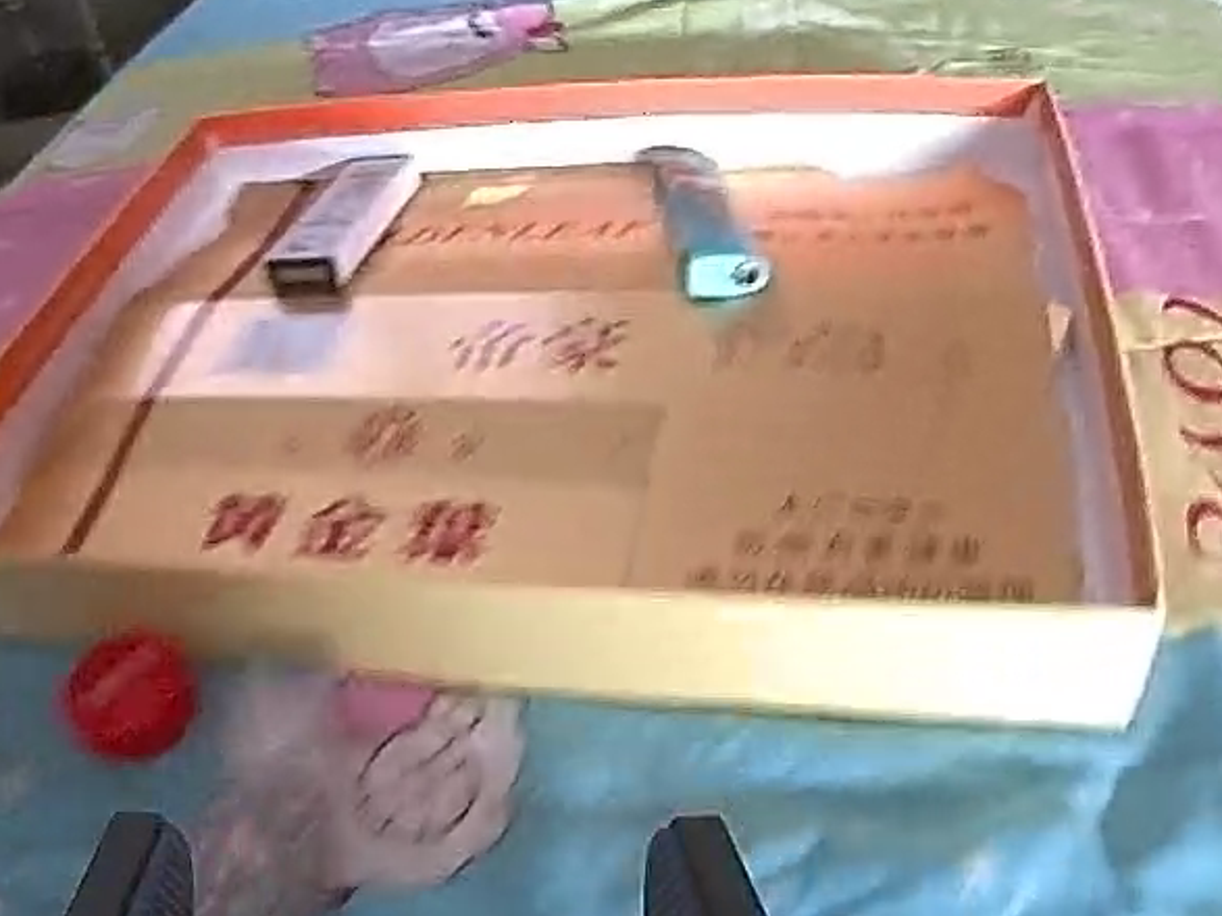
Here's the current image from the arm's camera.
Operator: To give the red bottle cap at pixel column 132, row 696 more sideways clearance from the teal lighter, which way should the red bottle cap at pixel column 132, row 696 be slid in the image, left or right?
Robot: left
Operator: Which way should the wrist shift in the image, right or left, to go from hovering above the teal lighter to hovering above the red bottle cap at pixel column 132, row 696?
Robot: left
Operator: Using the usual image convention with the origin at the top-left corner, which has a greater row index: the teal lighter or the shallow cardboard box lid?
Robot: the shallow cardboard box lid
